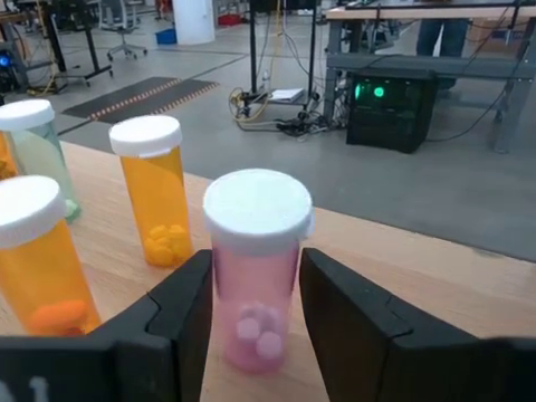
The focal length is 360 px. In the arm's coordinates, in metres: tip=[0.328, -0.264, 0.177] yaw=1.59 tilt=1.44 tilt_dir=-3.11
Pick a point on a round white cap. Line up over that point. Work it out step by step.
Round white cap: at (145, 135)
Going straight down, the gripper lands at: (259, 263)
Gap right in the image ≈ -0.036 m
Gap up in the image ≈ 0.042 m
Image right, in the arm's axes = (cos(yaw), sin(yaw)) = (cos(1.59), sin(1.59)) = (-0.019, 1.000)
Image up, in the arm's axes = (-sin(yaw), cos(yaw)) = (-1.000, -0.019)
Move = gap right × image right + gap up × image up = -0.036 × (-0.019, 1.000) + 0.042 × (-1.000, -0.019) = (-0.041, -0.037) m
Target = tip + move = (0.328, -0.264) + (-0.041, -0.037) = (0.287, -0.301) m
Length of the move = √((-0.041)² + (-0.037)²) = 0.055 m
Already lined up (within 0.02 m)? 0.055 ≥ 0.02, so no
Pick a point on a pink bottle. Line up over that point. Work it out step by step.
Pink bottle: at (257, 200)
Going straight down, the gripper lands at: (259, 263)
Gap right in the image ≈ 0.001 m
Gap up in the image ≈ -0.004 m
Image right, in the arm's axes = (cos(yaw), sin(yaw)) = (cos(1.59), sin(1.59)) = (-0.019, 1.000)
Image up, in the arm's axes = (-sin(yaw), cos(yaw)) = (-1.000, -0.019)
Move = gap right × image right + gap up × image up = 0.001 × (-0.019, 1.000) + (-0.004) × (-1.000, -0.019) = (0.004, 0.001) m
Target = tip + move = (0.328, -0.264) + (0.004, 0.001) = (0.332, -0.263) m
Length of the move = √(0.004² + 0.001²) = 0.004 m
Already lined up (within 0.02 m)? 0.004 < 0.02, so yes
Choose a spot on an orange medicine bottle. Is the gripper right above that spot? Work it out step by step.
Orange medicine bottle: at (9, 218)
Going straight down, the gripper lands at: (259, 263)
Gap right in the image ≈ -0.063 m
Gap up in the image ≈ -0.009 m, after correcting for the viewing angle (in raw pixels, the point is above the landing spot)
Image right, in the arm's axes = (cos(yaw), sin(yaw)) = (cos(1.59), sin(1.59)) = (-0.019, 1.000)
Image up, in the arm's axes = (-sin(yaw), cos(yaw)) = (-1.000, -0.019)
Move = gap right × image right + gap up × image up = -0.063 × (-0.019, 1.000) + (-0.009) × (-1.000, -0.019) = (0.010, -0.063) m
Target = tip + move = (0.328, -0.264) + (0.010, -0.063) = (0.338, -0.327) m
Length of the move = √(0.010² + (-0.063)²) = 0.064 m
Lined up (within 0.02 m)? 0.064 ≥ 0.02, so no
